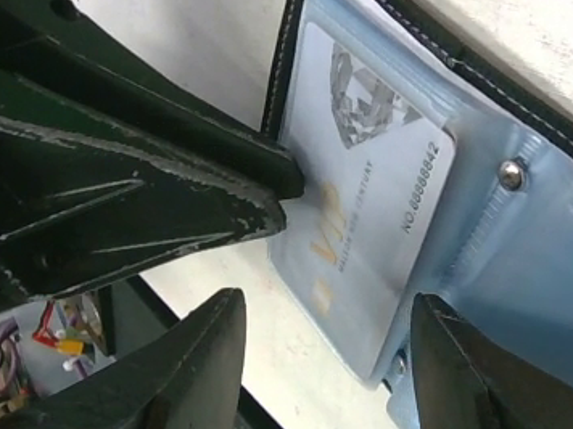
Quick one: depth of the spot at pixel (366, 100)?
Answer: About 14.3 cm
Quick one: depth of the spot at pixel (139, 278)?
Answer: About 37.0 cm
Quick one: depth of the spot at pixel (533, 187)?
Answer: About 11.8 cm
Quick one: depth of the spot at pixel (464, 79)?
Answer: About 12.9 cm
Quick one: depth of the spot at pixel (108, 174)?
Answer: About 16.6 cm
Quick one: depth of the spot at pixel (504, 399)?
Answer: About 8.1 cm
